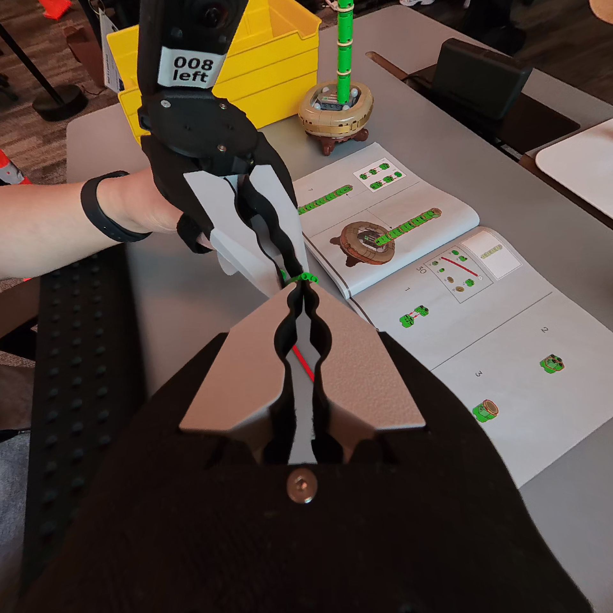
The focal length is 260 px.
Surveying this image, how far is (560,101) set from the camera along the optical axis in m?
0.371

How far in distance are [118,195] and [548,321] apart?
1.317 ft

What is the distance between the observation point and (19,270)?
27.4cm

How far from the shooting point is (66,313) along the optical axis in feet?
0.909

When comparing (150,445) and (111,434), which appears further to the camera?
(111,434)

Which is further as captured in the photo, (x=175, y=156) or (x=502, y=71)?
(x=502, y=71)

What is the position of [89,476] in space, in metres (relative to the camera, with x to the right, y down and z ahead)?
(-0.170, 0.133, 0.201)

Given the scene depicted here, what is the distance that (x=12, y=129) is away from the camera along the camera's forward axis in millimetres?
2009

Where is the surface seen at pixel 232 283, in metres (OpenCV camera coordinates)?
(-0.085, -0.026, 0.295)

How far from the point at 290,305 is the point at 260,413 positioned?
55 mm

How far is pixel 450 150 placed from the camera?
35.1cm

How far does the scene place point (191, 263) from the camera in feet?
1.034

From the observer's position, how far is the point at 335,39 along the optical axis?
1.760 feet

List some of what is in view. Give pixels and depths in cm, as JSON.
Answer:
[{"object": "green stalk", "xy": [344, 87], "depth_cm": 32.1}]

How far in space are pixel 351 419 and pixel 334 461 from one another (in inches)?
6.71

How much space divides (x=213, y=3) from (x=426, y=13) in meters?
3.164

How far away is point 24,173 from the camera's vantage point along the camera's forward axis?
171.5cm

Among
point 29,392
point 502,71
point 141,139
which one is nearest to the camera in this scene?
point 141,139
